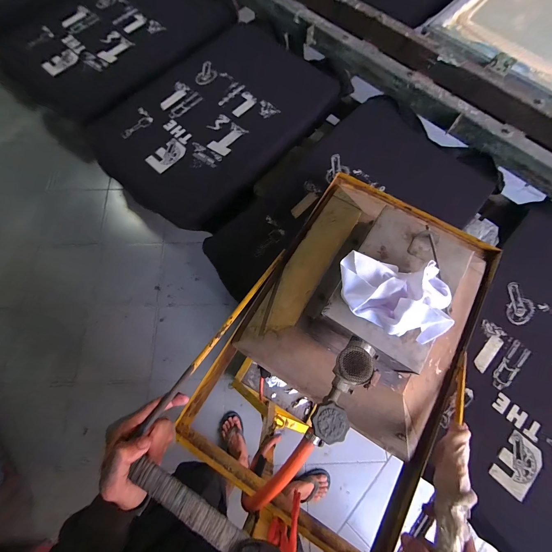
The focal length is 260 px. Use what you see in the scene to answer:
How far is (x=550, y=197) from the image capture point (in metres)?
0.62

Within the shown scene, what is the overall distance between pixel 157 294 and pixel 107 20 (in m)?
1.14

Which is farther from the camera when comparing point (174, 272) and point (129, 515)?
point (174, 272)

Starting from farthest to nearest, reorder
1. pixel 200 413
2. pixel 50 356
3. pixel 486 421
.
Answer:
pixel 50 356 > pixel 200 413 > pixel 486 421

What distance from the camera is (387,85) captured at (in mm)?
695

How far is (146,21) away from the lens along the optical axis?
764mm

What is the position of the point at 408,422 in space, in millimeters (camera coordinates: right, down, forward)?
(206, 228, 399)

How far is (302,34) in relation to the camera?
0.73 meters

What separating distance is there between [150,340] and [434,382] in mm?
1425

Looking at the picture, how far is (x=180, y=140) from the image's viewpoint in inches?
25.81

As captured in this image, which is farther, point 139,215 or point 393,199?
point 139,215

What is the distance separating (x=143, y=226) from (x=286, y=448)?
1.50 meters

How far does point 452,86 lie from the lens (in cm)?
66.8

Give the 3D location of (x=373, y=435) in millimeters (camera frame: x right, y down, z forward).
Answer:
(159, 258, 415)

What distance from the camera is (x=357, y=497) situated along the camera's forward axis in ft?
3.70

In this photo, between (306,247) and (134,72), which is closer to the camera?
(306,247)

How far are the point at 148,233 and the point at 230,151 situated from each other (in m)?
1.21

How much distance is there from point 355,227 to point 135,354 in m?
1.43

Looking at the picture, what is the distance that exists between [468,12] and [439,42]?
16.4 centimetres

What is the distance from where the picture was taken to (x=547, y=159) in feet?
1.89

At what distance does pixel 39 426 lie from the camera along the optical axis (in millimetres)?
1270

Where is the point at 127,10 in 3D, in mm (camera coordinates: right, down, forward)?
(-442, -791, 762)

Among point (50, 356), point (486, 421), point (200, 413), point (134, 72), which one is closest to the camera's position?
point (486, 421)
